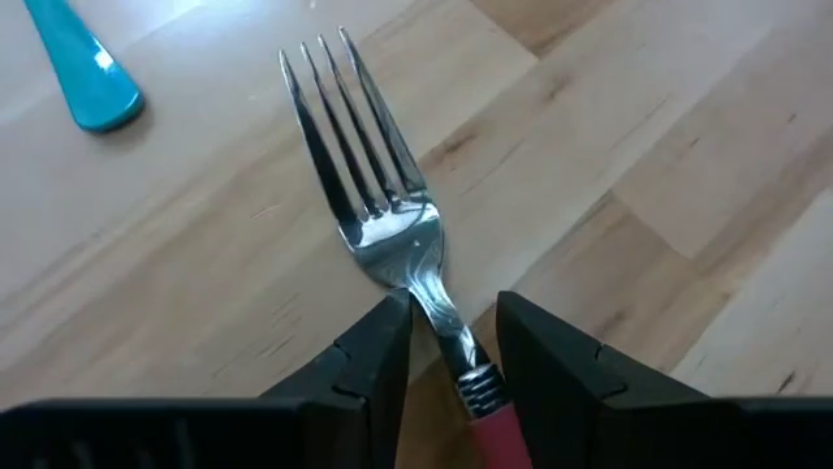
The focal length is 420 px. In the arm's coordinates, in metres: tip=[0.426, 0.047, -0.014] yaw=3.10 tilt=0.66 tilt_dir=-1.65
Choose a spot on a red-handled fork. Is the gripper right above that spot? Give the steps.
Red-handled fork: at (389, 223)
Where the gripper would land: (458, 311)
Error right in the image ≈ -0.018 m
Error up in the image ≈ 0.021 m
Image right, in the arm's axes = (cos(yaw), sin(yaw)) = (cos(3.10), sin(3.10)) = (-0.999, 0.042)
Image up, in the arm's axes = (-sin(yaw), cos(yaw)) = (-0.042, -0.999)
Move = error right * image right + error up * image up = -0.018 * (-0.999, 0.042) + 0.021 * (-0.042, -0.999) = (0.017, -0.022) m
Target = tip + move = (0.426, 0.047) + (0.017, -0.022) = (0.443, 0.025) m
Distance to move = sqrt(0.017^2 + (-0.022)^2) = 0.028 m
Lined up (within 0.02 m)? 0.028 >= 0.02, so no
